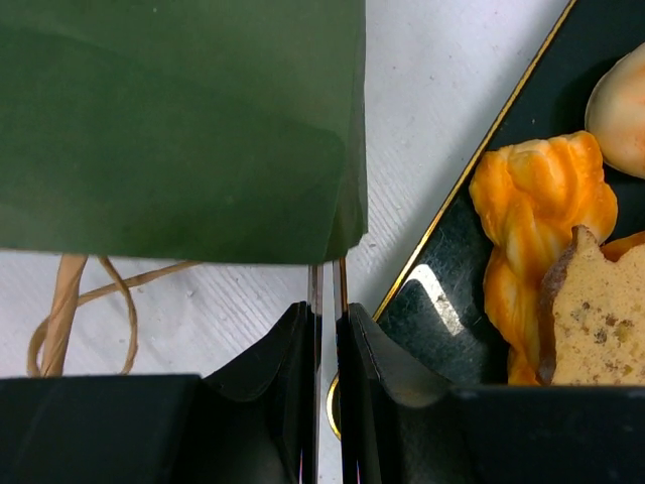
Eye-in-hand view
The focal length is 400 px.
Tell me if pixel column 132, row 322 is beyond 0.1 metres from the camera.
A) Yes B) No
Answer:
A
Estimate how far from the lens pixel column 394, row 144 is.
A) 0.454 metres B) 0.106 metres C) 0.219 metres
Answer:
C
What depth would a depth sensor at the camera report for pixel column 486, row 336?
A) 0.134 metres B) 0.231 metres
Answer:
B
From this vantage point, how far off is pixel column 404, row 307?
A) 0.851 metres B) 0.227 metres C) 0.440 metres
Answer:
B
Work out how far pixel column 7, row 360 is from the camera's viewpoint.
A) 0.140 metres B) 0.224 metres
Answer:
B
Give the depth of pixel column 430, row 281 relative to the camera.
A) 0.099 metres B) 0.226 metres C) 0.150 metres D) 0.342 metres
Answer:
B
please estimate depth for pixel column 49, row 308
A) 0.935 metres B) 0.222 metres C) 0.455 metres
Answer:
B
